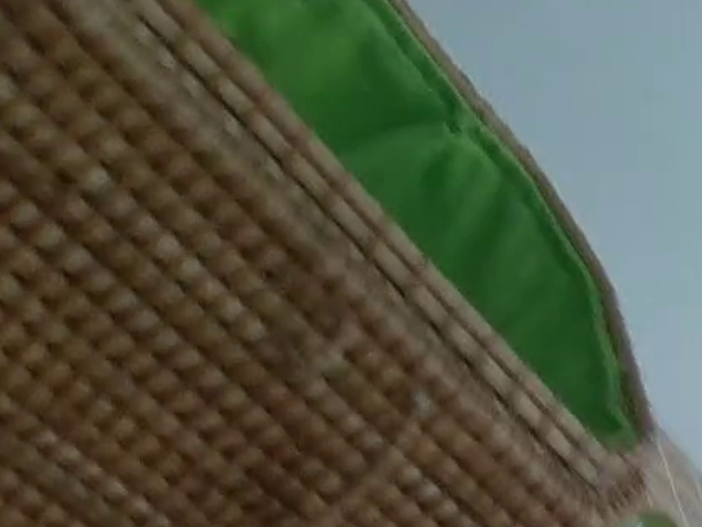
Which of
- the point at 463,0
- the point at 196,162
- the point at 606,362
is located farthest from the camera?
the point at 463,0

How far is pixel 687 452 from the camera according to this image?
3.382 feet

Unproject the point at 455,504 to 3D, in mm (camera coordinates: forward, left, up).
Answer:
(361, -25, -56)

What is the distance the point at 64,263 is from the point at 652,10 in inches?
22.65

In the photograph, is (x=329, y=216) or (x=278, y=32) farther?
(x=278, y=32)

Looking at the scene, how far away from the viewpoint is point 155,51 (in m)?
0.299

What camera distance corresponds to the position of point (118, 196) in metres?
0.308

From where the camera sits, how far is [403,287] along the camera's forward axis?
1.116 feet

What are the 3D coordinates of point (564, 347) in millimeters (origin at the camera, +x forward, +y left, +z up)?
(482, -68, -27)

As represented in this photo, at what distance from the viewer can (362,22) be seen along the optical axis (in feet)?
1.579

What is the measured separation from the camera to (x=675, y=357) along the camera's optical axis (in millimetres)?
999

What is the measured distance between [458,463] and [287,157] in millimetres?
88

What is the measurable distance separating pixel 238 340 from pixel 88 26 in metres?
0.076

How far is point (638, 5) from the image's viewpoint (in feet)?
2.707

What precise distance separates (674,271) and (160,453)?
65.1 centimetres

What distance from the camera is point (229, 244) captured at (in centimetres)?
31.8

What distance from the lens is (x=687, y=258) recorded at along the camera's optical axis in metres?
0.938

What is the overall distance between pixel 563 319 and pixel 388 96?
9.1 centimetres

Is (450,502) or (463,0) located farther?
(463,0)

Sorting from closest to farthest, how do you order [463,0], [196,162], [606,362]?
1. [196,162]
2. [606,362]
3. [463,0]

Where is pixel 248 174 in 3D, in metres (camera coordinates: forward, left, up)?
(0.310, 0.021, 0.018)

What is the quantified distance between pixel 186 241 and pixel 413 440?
0.073 metres
